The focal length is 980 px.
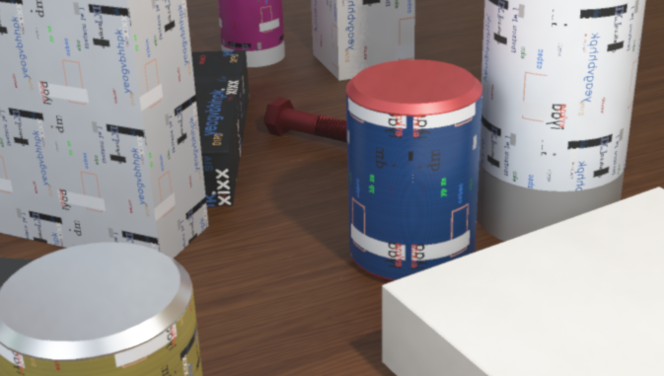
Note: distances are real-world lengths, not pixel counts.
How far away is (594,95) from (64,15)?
0.948ft

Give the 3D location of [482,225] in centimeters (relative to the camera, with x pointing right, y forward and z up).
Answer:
(9.4, 60.9, -2.3)

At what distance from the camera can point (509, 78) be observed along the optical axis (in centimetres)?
54.9

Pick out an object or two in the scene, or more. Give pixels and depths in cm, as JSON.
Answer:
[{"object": "can", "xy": [412, 166], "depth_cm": 51.6}, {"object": "bolt", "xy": [302, 121], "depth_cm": 72.3}]

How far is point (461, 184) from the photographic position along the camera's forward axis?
531 millimetres

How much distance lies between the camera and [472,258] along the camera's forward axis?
48.9 centimetres

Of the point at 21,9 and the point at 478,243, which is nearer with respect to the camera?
the point at 21,9

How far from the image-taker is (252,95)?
815mm

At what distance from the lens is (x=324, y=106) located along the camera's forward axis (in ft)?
2.593

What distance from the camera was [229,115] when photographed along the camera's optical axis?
0.675m

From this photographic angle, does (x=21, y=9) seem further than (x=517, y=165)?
No

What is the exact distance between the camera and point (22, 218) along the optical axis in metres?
0.605

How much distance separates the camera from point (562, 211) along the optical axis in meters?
0.570

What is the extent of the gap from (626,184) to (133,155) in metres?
0.326

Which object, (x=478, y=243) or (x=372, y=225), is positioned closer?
(x=372, y=225)

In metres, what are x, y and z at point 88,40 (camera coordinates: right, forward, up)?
(-0.130, 0.523, 0.078)

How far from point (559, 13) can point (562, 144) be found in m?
0.076

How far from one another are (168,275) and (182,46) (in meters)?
0.224
